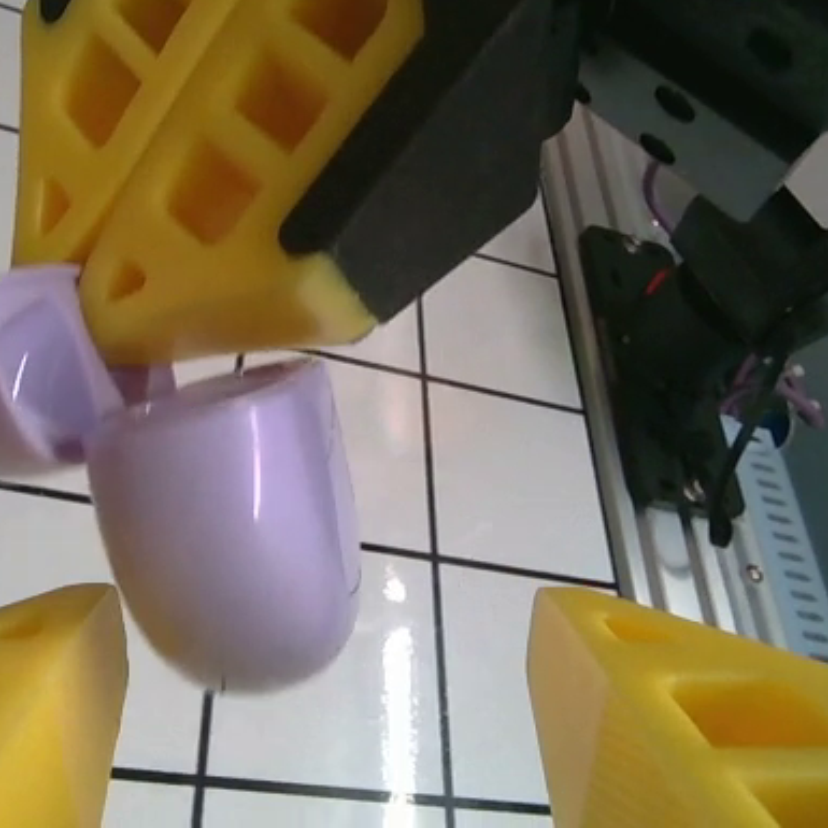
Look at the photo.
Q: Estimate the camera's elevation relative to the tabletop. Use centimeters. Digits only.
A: 34.0
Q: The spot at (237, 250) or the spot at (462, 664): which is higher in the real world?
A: spot at (237, 250)
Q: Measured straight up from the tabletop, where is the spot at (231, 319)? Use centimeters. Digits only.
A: 26.4
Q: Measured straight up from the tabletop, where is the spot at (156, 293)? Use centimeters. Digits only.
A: 26.2
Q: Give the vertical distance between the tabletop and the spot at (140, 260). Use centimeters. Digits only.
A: 26.3
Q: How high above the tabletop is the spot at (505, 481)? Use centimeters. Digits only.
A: 0.0
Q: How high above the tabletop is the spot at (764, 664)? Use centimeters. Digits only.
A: 28.4
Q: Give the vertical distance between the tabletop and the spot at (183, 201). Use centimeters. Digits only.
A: 26.9
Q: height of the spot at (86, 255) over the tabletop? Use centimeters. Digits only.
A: 25.8
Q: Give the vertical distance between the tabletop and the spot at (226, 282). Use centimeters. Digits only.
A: 26.9
